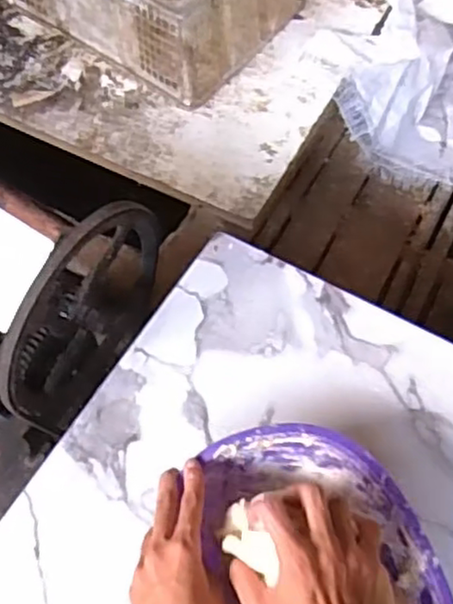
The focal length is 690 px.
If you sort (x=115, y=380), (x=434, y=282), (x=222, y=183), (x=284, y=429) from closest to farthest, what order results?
(x=284, y=429) < (x=115, y=380) < (x=222, y=183) < (x=434, y=282)

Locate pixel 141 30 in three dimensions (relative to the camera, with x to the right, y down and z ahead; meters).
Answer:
(-0.143, -0.455, 1.160)

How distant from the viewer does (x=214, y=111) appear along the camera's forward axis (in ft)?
3.938

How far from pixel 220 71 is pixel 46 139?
1.078 feet

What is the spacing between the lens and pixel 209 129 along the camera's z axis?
3.871 feet

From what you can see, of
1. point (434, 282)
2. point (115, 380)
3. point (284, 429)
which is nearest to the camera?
point (284, 429)

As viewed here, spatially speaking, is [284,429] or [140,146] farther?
[140,146]

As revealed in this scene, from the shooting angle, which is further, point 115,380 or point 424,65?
point 424,65

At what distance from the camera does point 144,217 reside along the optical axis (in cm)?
78.7

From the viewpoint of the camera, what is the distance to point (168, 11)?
3.562 ft

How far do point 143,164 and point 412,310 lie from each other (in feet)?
1.744

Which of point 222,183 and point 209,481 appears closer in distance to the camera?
point 209,481

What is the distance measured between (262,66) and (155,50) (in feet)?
0.657

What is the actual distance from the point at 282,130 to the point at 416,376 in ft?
1.952

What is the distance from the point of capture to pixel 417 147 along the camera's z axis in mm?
1373

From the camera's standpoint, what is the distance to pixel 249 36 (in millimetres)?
1249

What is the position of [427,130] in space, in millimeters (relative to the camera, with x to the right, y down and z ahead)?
(404, -345, 1410)

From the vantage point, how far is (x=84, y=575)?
62.2 centimetres

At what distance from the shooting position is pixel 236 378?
2.358ft

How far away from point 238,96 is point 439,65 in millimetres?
433

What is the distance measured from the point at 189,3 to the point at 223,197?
0.304 meters

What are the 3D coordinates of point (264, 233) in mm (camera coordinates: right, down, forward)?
(72, -130, 1319)

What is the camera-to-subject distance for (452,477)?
663mm
